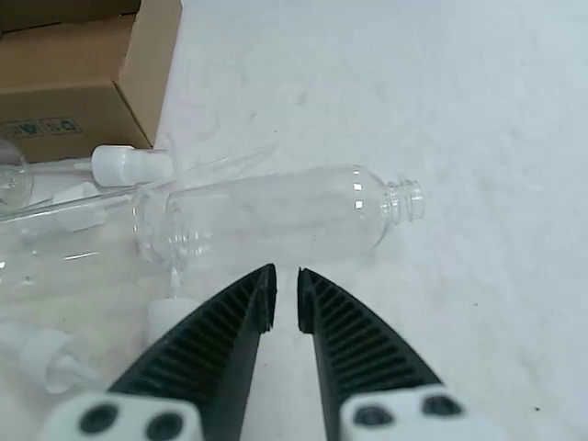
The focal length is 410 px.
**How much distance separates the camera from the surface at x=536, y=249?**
Approx. 21.7 cm

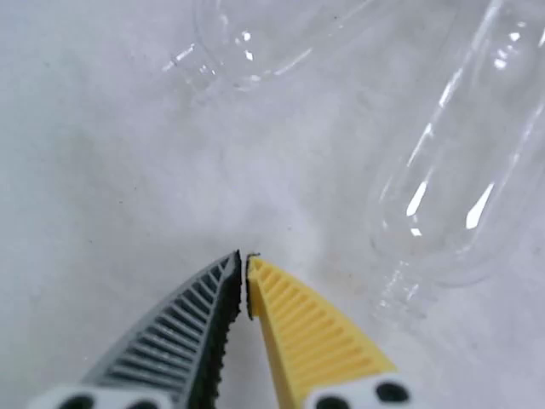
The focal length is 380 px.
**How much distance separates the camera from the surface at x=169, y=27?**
Approx. 16.3 cm

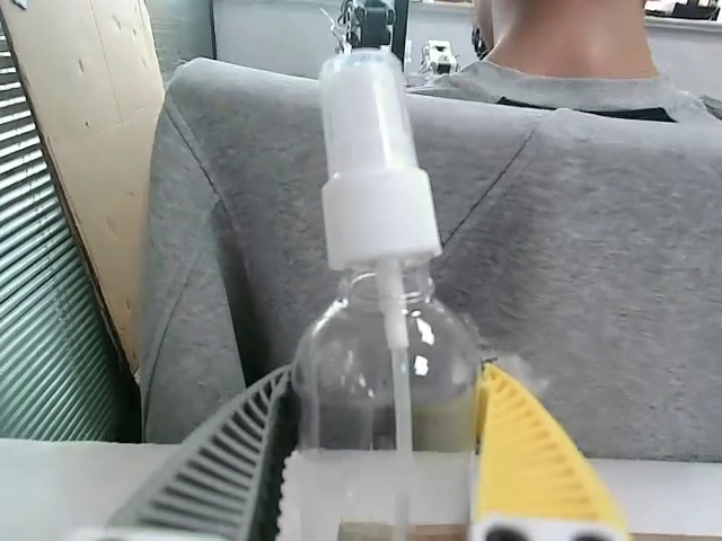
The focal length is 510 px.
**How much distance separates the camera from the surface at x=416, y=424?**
Approx. 10.3 cm

